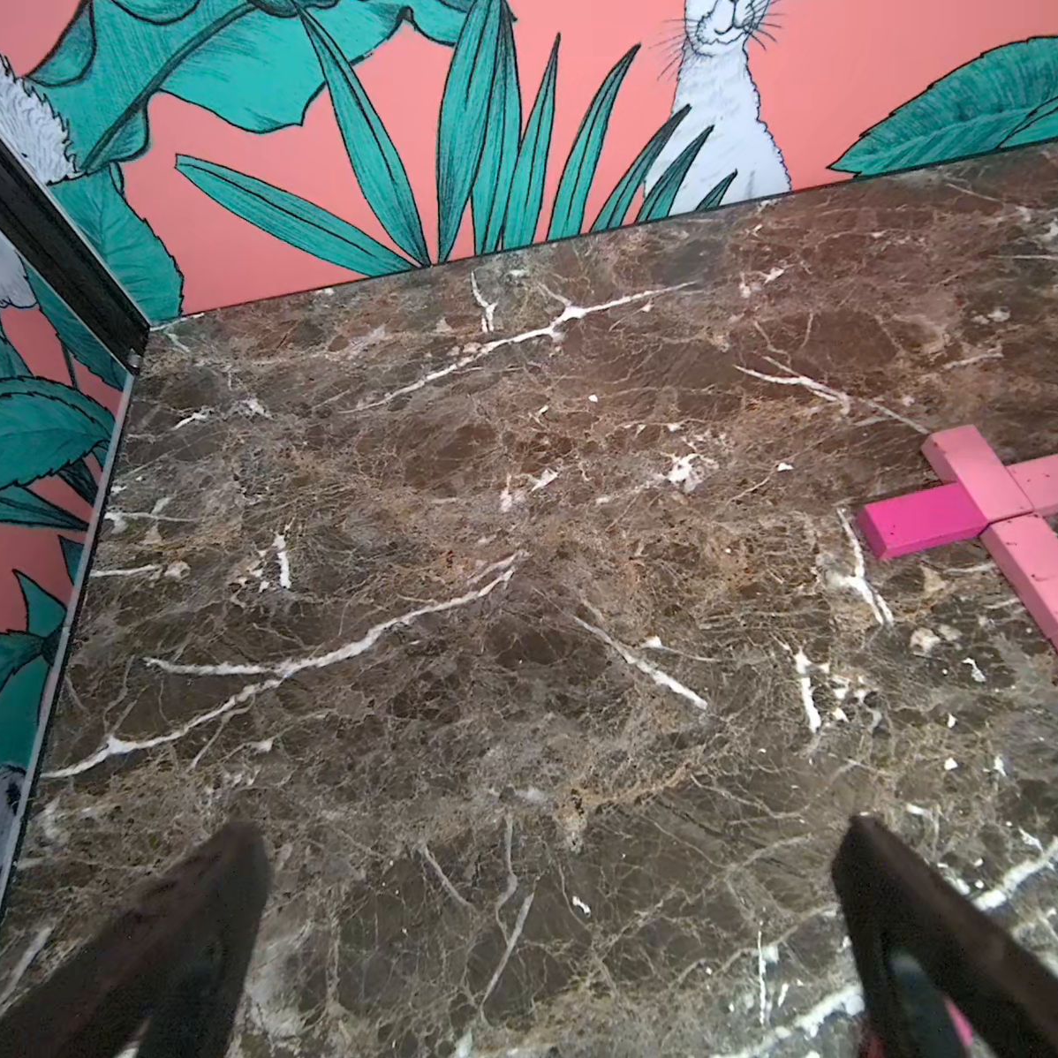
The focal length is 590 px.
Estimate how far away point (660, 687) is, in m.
0.320
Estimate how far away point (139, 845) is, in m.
0.304
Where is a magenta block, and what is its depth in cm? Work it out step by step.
Position in the image: (936, 517)
Endpoints: (864, 534), (977, 506)
Size in pixels = √((977 - 864)² + (534 - 506)²) = 116 px
Physical size ≈ 6.6 cm
Distance = focal length × physical size / size in pixels = 590 × 6.6 / 116 = 33.6 cm
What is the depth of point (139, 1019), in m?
0.068
